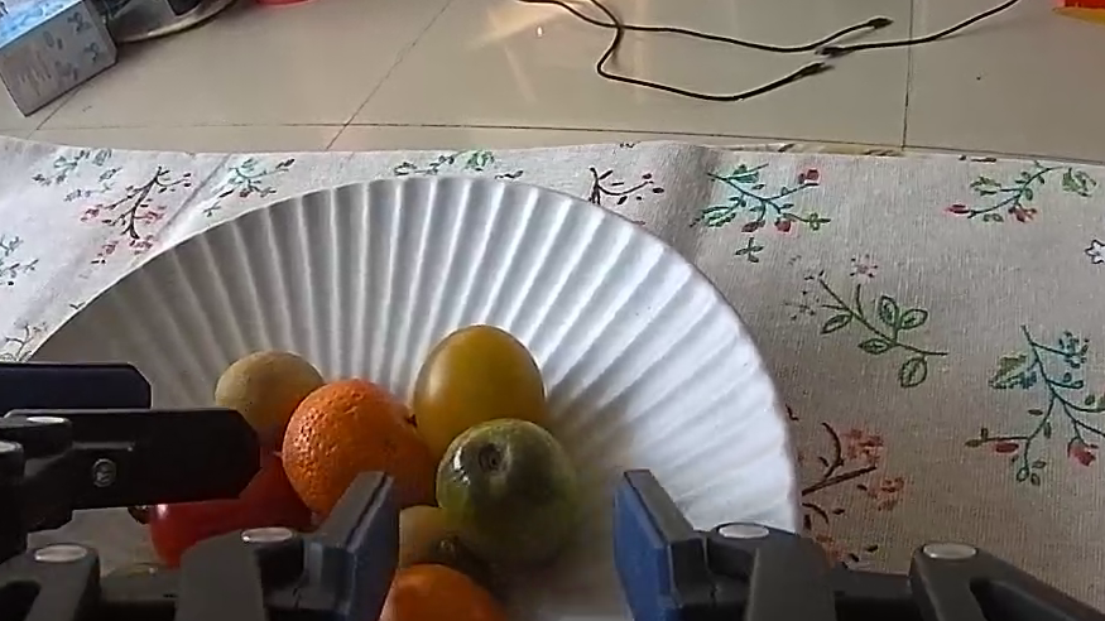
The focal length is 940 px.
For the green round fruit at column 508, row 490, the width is 2.5 cm.
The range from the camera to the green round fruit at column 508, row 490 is 16.9 cm.
